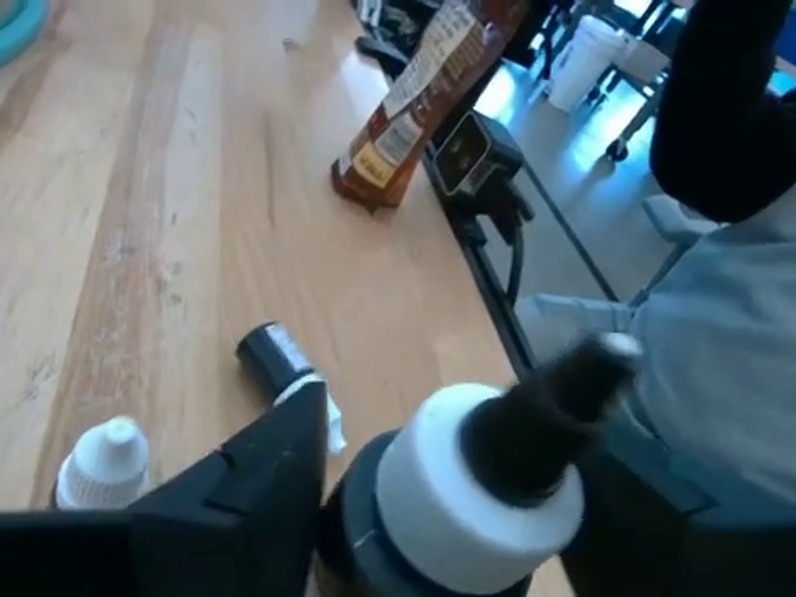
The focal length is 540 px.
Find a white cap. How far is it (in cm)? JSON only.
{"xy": [103, 476], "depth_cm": 11.3}
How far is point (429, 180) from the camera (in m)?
0.367
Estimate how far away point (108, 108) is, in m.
0.264
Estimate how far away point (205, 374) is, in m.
0.183
